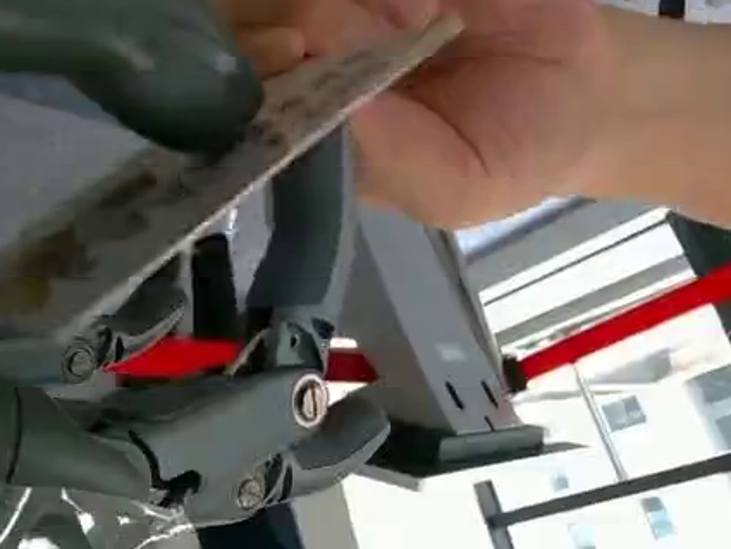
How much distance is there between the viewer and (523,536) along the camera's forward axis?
3665 mm

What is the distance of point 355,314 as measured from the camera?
47.63 inches

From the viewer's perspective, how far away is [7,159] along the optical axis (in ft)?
5.699

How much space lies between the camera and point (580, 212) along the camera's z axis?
328.1 centimetres
